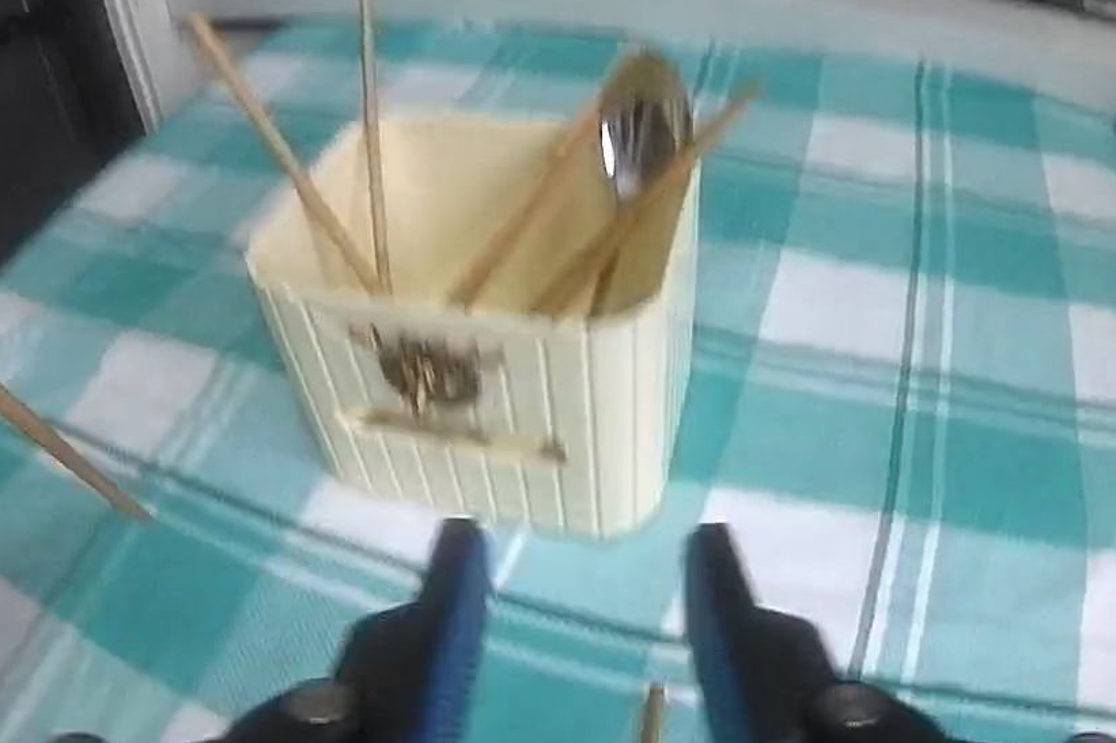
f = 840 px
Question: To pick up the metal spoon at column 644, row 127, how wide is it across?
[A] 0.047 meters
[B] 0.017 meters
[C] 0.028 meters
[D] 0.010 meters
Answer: A

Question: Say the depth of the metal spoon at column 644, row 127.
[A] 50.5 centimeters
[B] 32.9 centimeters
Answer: B

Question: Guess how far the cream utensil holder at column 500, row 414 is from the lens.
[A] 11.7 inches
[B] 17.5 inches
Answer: A

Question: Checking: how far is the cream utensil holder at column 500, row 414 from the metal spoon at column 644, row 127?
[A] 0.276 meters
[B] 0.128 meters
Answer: B

